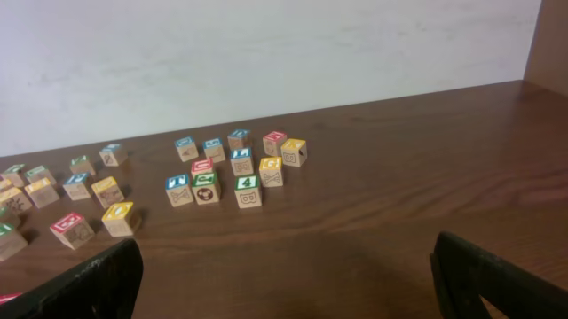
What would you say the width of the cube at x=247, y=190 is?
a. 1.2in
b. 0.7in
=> a
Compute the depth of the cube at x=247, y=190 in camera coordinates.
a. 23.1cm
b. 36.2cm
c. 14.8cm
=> b
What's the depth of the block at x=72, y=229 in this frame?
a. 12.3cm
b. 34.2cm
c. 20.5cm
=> b
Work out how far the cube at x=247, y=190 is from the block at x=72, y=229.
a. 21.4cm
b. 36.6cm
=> a
